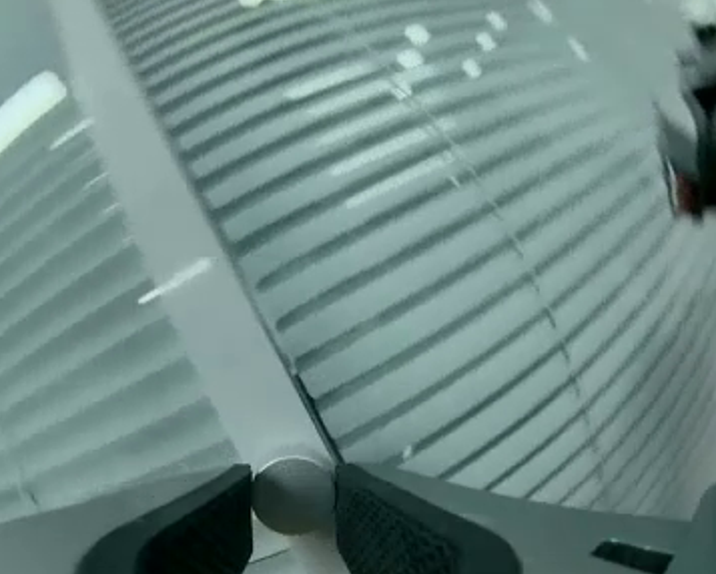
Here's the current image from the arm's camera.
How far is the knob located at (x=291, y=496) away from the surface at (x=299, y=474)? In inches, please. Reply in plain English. That's roughly 0.3in.
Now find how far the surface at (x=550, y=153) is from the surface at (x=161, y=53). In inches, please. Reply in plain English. approx 13.0in
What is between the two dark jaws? Knob
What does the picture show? Two dark gripper jaws are on either side of a round grey knob, in front of a shiny, pale ribbed surface with a smooth strip across it.
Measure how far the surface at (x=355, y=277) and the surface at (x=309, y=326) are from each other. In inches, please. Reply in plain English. Somewhere around 1.6in.
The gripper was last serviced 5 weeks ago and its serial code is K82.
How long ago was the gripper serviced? The gripper was last serviced 5 weeks ago.
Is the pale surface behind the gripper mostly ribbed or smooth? Ribbed
